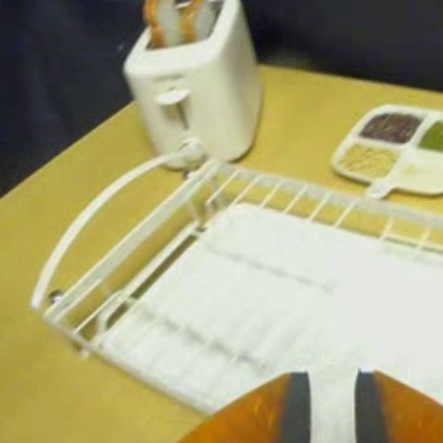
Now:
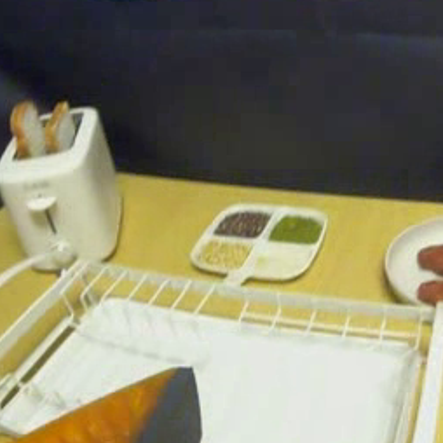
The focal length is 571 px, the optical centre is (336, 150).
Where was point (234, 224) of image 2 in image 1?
[382, 126]
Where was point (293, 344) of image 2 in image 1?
[438, 273]
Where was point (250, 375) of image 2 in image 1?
[389, 304]
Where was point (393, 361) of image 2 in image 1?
out of view
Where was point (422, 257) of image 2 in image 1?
out of view
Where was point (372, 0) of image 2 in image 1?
out of view
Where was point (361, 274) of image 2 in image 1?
out of view
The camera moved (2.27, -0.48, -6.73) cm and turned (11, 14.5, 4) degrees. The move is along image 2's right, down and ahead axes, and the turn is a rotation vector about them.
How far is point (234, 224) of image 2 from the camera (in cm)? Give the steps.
Match in image 1: (382, 126)
Lens distortion: too large to triangulate
Estimated depth ≈ 76.9 cm
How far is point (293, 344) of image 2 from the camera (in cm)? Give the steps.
Match in image 1: (438, 273)
Lens distortion: too large to triangulate
Estimated depth ≈ 53.7 cm
